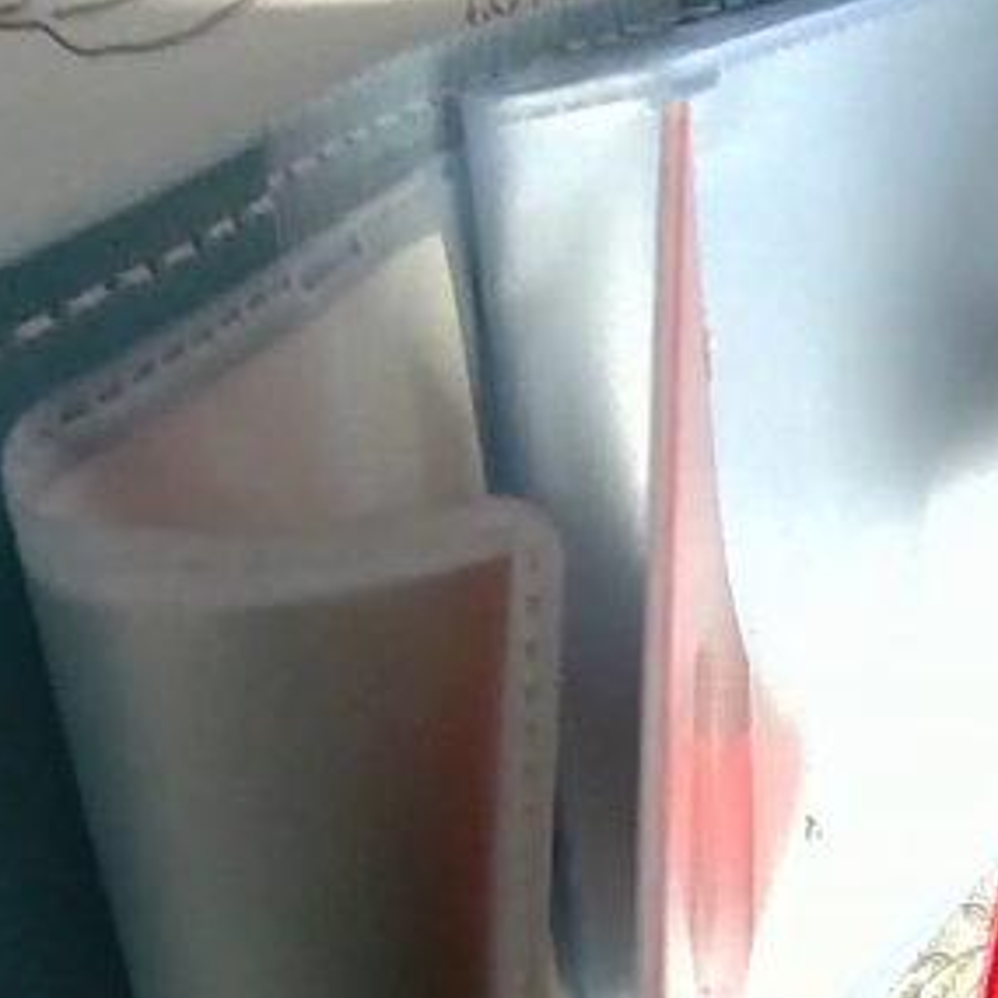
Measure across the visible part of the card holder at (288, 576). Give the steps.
Actual size ≈ 3.0 cm
Edges: (100, 853), (550, 733)
Size in pixels = √((550 - 100)² + (853 - 733)²) = 466 px
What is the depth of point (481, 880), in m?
0.099
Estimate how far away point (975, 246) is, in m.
0.140
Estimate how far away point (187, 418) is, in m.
0.083
